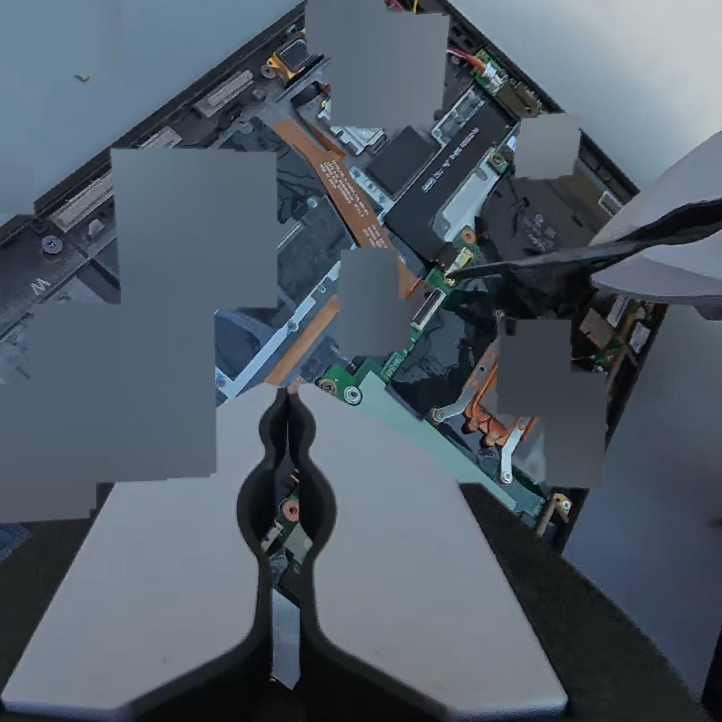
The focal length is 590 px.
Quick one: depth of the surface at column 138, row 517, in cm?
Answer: 8.2
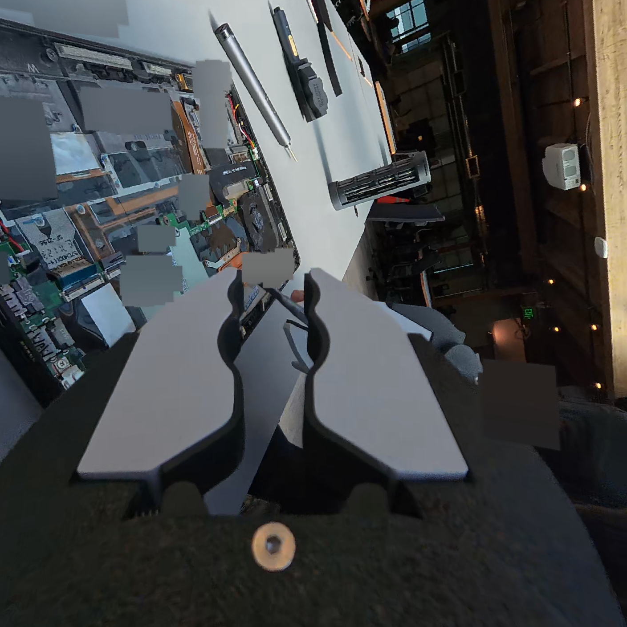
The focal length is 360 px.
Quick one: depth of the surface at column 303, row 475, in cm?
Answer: 33.8
